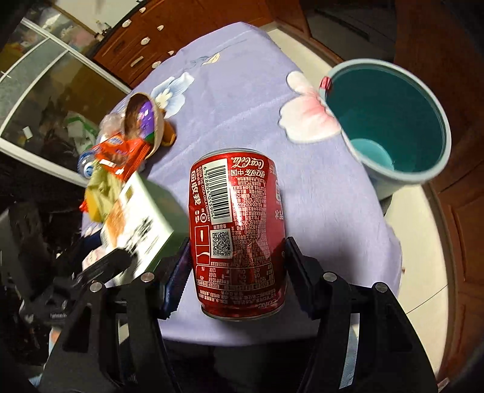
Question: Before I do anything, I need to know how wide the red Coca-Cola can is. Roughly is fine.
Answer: 5 cm

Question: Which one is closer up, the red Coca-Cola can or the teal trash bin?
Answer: The red Coca-Cola can

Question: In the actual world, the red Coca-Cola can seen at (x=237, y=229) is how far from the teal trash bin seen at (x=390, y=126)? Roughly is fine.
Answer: 44 cm

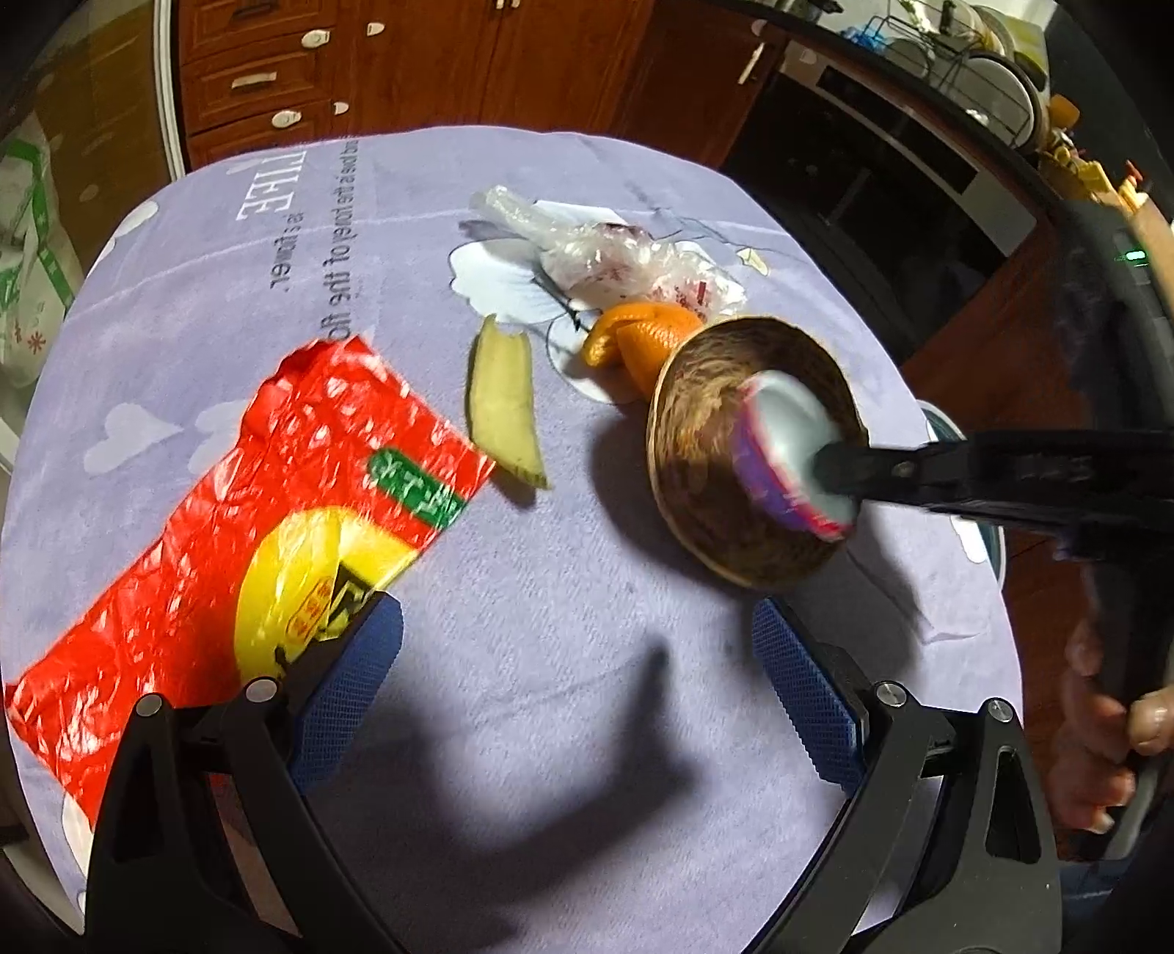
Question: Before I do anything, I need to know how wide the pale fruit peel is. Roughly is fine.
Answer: 3 cm

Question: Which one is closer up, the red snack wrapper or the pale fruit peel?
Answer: The red snack wrapper

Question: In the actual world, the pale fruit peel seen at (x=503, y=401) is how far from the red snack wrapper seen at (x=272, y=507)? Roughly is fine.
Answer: 9 cm

